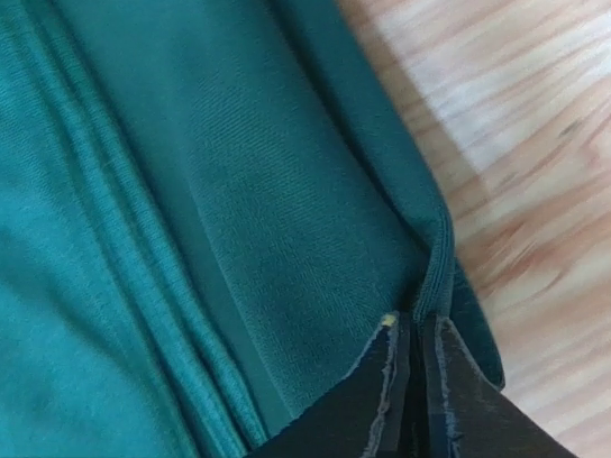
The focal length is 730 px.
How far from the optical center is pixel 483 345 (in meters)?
0.17

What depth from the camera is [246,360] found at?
18.6 cm

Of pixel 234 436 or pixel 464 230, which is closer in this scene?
pixel 464 230

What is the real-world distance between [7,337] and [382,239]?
0.348 feet

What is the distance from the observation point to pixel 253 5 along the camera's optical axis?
0.528 ft

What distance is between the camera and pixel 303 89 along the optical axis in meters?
0.16

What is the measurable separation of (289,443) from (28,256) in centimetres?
13.2

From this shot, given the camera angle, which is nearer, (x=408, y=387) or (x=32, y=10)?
(x=408, y=387)

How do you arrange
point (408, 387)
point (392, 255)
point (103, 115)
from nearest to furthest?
point (408, 387) < point (392, 255) < point (103, 115)

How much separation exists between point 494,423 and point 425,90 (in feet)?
0.29

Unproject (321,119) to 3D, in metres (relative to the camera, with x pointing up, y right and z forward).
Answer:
(0.024, 0.004, 0.162)

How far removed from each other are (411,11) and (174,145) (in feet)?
0.20

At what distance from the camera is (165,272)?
7.34 inches

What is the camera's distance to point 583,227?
155mm

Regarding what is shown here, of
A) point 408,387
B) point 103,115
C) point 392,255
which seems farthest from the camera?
point 103,115

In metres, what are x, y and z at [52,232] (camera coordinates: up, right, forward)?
(-0.001, -0.062, 0.193)

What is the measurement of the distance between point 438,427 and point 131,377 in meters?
0.12

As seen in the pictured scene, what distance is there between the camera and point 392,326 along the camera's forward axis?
0.14 meters

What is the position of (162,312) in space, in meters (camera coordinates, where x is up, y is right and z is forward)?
(-0.021, -0.034, 0.187)

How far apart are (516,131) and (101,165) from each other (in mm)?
99

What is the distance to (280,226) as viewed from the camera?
0.16 metres

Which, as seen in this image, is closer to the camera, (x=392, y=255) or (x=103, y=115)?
(x=392, y=255)

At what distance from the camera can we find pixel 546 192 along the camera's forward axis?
156 millimetres
